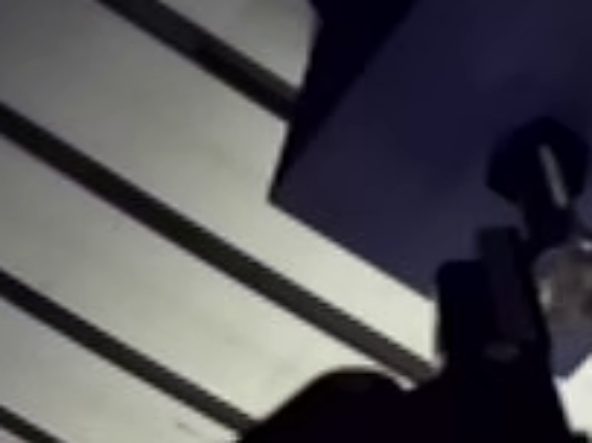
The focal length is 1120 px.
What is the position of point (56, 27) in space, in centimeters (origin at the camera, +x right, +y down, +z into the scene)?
(-6.2, -4.9, 28.1)

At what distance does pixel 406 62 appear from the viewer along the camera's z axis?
199mm

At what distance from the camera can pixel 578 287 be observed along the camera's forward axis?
17.1cm

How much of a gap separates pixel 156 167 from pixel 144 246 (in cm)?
2.6

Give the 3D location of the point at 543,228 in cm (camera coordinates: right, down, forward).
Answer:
(4.1, 0.1, 18.3)

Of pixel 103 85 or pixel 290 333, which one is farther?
pixel 290 333

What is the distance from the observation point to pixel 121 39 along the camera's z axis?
0.28 meters

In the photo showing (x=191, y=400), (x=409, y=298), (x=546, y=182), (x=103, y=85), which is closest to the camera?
(x=546, y=182)

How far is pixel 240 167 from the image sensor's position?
294 millimetres

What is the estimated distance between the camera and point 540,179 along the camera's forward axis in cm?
19.6

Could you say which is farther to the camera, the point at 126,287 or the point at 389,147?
the point at 126,287

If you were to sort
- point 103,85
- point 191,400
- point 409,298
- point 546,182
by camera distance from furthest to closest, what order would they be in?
1. point 191,400
2. point 409,298
3. point 103,85
4. point 546,182

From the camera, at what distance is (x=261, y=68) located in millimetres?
288

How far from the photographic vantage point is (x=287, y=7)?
27.0 centimetres

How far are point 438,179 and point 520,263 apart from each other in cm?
5.1

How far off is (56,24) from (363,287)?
109mm

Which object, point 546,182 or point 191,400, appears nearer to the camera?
point 546,182

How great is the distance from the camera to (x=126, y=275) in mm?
318

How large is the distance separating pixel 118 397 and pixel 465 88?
18.4 centimetres

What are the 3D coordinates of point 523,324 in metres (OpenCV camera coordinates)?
(0.030, 0.014, 0.144)

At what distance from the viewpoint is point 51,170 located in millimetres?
303

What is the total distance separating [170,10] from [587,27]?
0.408 ft
